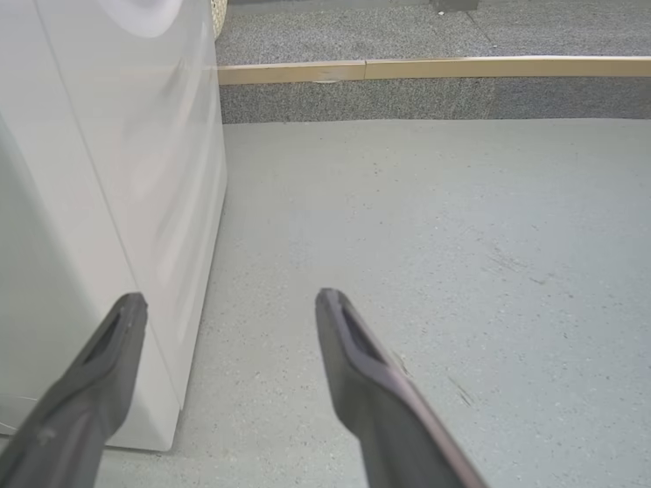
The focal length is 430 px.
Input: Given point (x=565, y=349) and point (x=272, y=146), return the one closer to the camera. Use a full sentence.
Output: The nearer to the camera, of point (x=565, y=349) and point (x=272, y=146), is point (x=565, y=349).
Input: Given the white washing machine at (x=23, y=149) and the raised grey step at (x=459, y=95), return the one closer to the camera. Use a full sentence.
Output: The nearer to the camera, of the white washing machine at (x=23, y=149) and the raised grey step at (x=459, y=95), is the white washing machine.
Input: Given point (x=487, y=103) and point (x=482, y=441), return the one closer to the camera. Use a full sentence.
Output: The nearer to the camera, of point (x=487, y=103) and point (x=482, y=441), is point (x=482, y=441).
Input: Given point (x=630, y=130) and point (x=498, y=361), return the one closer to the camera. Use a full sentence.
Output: The nearer to the camera, of point (x=630, y=130) and point (x=498, y=361), is point (x=498, y=361).
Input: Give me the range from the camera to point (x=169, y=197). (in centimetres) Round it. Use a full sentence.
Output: Judging by eye, point (x=169, y=197) is 35cm from the camera.
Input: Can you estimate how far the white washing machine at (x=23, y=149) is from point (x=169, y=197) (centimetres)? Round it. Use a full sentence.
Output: The white washing machine at (x=23, y=149) lies at a distance from point (x=169, y=197) of about 21cm.
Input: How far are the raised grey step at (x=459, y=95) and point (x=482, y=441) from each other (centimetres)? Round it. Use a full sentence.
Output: A straight line from the raised grey step at (x=459, y=95) to point (x=482, y=441) would be 61cm long.
